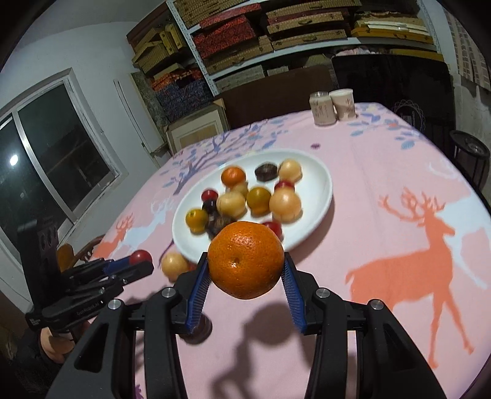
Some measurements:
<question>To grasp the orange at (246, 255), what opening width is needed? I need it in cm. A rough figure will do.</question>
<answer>4 centimeters.</answer>
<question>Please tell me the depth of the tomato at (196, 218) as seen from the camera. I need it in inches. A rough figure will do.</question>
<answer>11 inches.</answer>
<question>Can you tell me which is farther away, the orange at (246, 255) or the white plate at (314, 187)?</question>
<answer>The white plate.</answer>
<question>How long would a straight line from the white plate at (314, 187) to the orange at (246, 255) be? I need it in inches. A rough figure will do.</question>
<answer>8 inches.</answer>
